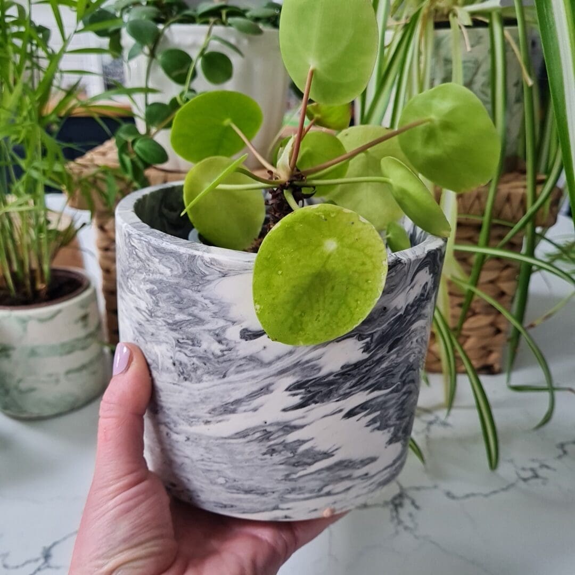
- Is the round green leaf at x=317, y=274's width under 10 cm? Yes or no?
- Yes
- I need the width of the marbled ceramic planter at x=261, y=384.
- I'd say 14.9 cm.
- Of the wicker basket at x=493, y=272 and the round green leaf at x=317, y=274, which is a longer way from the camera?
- The wicker basket is the more distant one.
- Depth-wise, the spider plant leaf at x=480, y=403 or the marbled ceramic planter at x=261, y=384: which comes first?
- Pretty sure it's the marbled ceramic planter.
